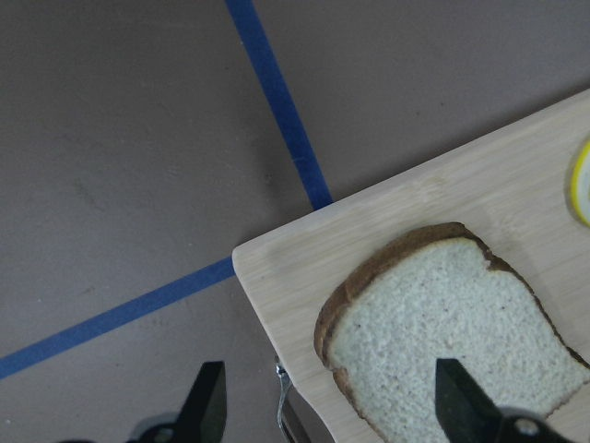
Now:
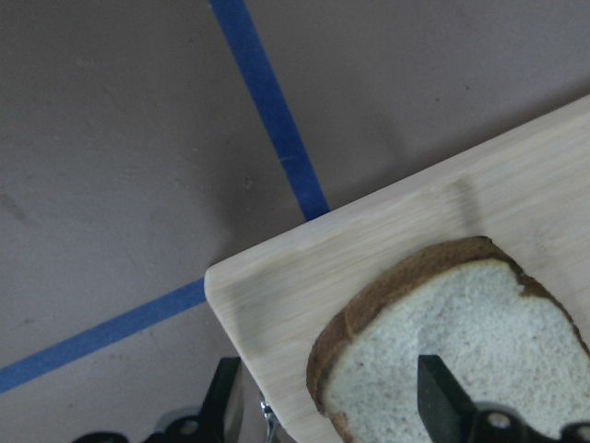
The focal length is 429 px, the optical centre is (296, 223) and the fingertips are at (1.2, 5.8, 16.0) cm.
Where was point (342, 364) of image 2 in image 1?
[342, 324]
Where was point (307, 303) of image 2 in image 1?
[315, 275]
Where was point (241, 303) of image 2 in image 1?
[261, 273]
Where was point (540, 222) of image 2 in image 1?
[505, 212]
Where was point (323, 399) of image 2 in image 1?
[327, 354]
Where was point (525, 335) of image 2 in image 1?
[494, 305]
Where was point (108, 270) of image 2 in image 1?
[155, 248]
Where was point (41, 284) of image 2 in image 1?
[102, 258]
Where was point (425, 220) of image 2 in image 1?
[409, 208]
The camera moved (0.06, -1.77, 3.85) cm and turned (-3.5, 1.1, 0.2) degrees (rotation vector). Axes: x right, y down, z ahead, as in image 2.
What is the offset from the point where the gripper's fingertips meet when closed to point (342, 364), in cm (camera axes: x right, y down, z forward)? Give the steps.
Match in image 1: (342, 324)
Lens distortion: small
Corrected for the turn = (342, 324) rotated by (3.5, -1.1, -0.2) degrees = (333, 296)
Shift in y = 296 - 364 = -68 px
Pixels from centre = 296 - 223 = 73 px
Depth = (focal length * move down - pixels from centre * move ahead) / shift = (429 * (-1.77) - 73 * 3.85) / (-68) = (-759.33 - 281.05) / (-68) = -1040.38 / (-68) = 15.3 cm
Right of the camera = (x - centre x) * depth / focal length = (342 - 296) * 15.3 / 429 = 1.6 cm
Down from the camera = (y - centre y) * depth / focal length = (364 - 223) * 15.3 / 429 = 5.0 cm
From the fingertips = (right, down, depth) - fingertips = (1.6, 5.0, 15.3) - (1.2, 5.8, 16.0) = (0.4, -0.8, -0.7) cm
Would the fingertips close on that exact spot? yes
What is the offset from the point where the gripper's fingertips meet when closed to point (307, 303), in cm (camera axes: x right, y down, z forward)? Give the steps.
Match in image 1: (315, 275)
Lens distortion: small
Corrected for the turn = (315, 275) rotated by (3.5, -1.1, -0.2) degrees = (307, 248)
Shift in y = 248 - 303 = -55 px
Pixels from centre = 248 - 223 = 25 px
Depth = (focal length * move down - pixels from centre * move ahead) / shift = (429 * (-1.77) - 25 * 3.85) / (-55) = (-759.33 - 96.25) / (-55) = -855.58 / (-55) = 15.6 cm
Right of the camera = (x - centre x) * depth / focal length = (307 - 296) * 15.6 / 429 = 0.4 cm
Down from the camera = (y - centre y) * depth / focal length = (303 - 223) * 15.6 / 429 = 2.9 cm
From the fingertips = (right, down, depth) - fingertips = (0.4, 2.9, 15.6) - (1.2, 5.8, 16.0) = (-0.8, -2.9, -0.4) cm
Would the fingertips close on that exact spot? no
